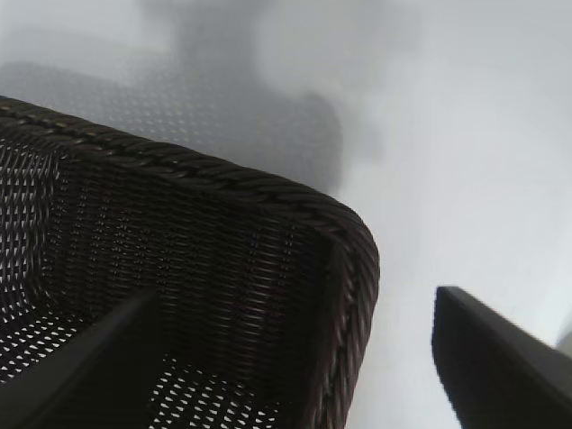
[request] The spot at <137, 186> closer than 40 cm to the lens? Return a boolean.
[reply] true
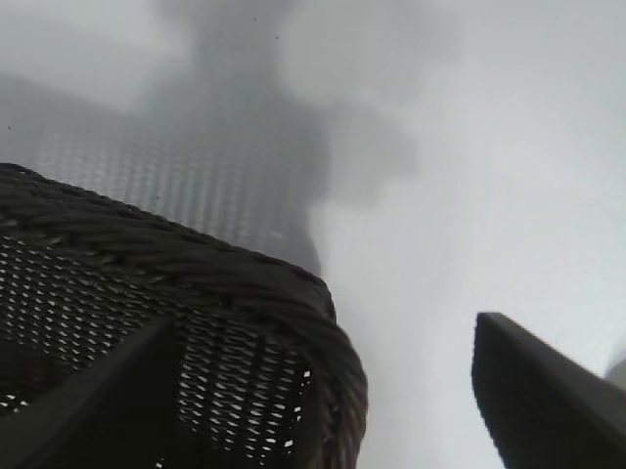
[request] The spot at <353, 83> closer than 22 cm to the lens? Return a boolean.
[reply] false
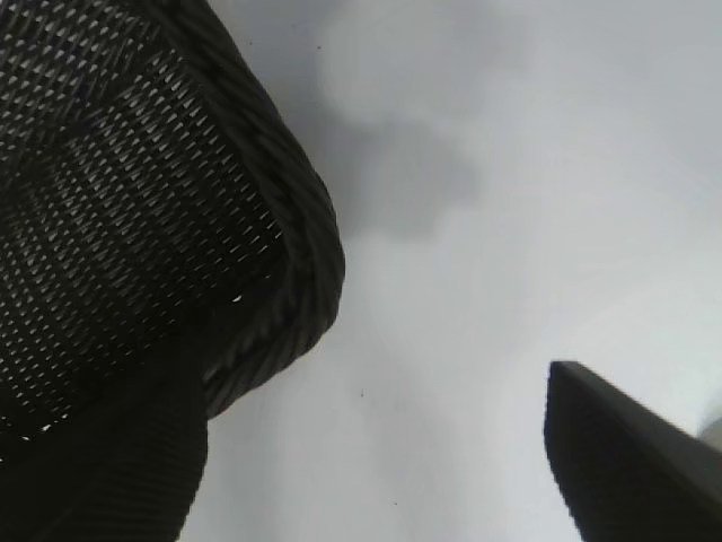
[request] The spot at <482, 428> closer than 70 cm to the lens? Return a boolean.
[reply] true
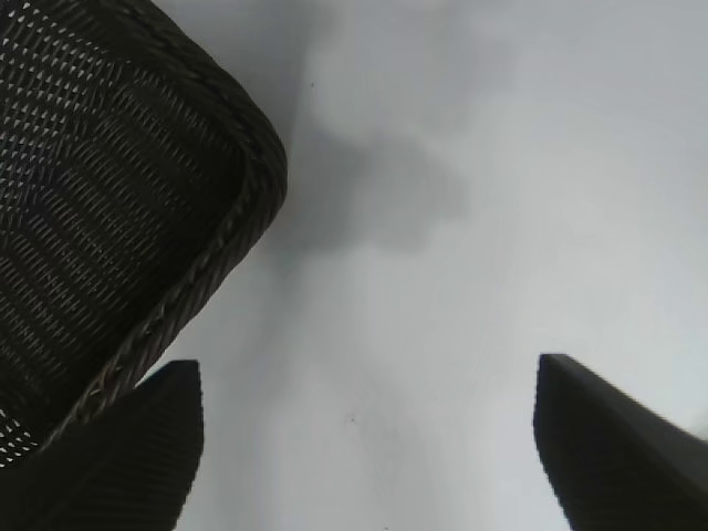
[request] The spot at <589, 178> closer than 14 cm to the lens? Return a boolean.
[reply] false
